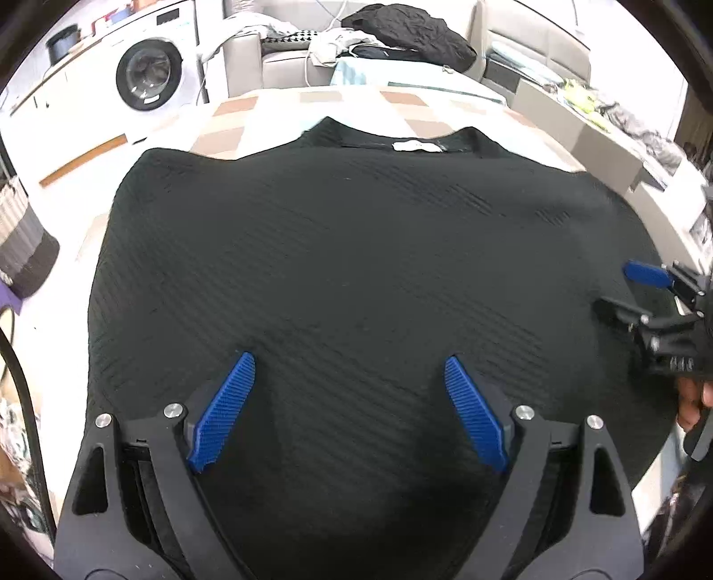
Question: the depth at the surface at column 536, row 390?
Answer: 113mm

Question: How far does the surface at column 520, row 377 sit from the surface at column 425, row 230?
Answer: 106mm

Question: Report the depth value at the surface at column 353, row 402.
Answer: 114mm

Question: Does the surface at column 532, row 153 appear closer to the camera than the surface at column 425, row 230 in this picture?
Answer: No

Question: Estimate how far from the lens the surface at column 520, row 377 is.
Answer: 118mm

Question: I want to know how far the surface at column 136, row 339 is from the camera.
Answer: 118mm

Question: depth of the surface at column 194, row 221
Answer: 168mm

